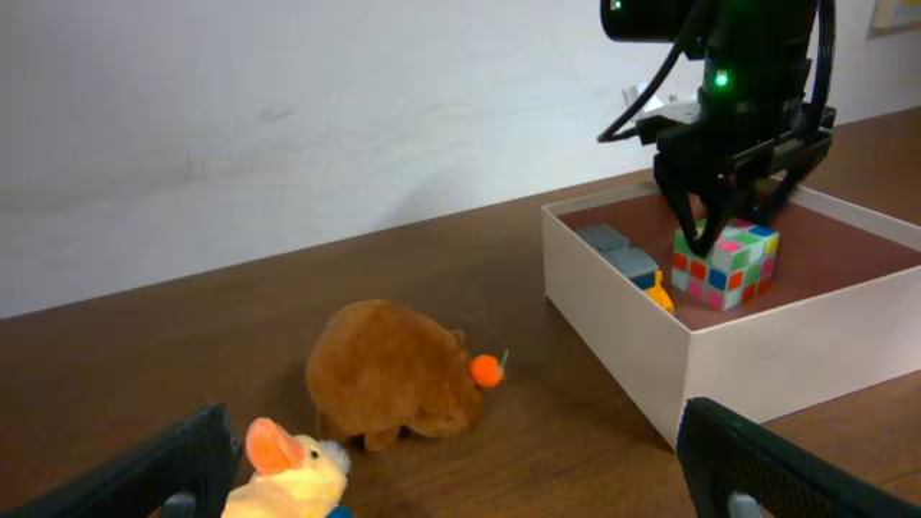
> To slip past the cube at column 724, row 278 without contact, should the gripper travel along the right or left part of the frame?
Left.
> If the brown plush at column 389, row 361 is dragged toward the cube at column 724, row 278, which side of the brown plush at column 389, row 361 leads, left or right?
Right.
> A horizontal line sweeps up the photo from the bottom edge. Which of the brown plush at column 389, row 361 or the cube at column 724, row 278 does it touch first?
The brown plush.
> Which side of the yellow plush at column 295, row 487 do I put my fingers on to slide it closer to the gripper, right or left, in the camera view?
Left.
